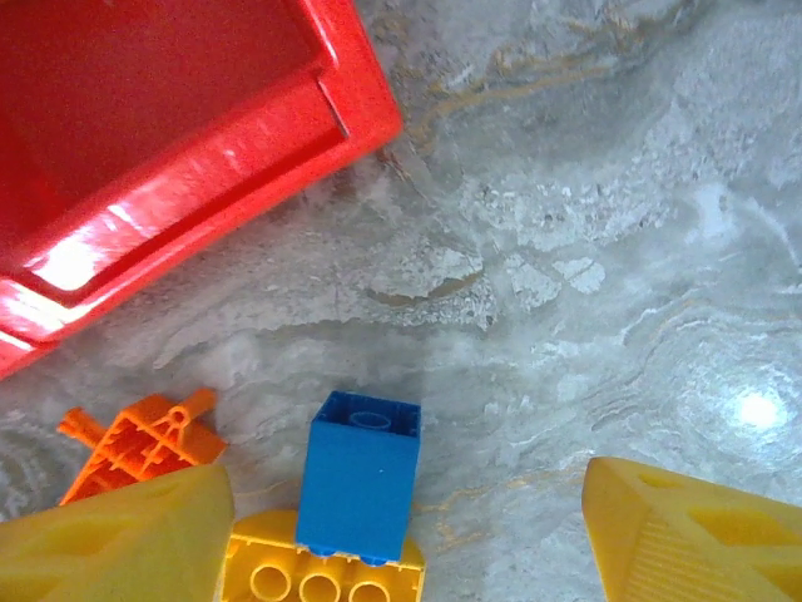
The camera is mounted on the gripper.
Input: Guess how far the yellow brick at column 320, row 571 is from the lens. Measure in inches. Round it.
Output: roughly 6in
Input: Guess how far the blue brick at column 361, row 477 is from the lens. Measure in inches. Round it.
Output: roughly 6in
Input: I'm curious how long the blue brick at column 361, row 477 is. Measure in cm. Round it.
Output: roughly 5cm
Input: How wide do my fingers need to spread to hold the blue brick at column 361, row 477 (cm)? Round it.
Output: roughly 3cm
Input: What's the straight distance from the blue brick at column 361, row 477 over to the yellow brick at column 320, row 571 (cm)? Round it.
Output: roughly 4cm
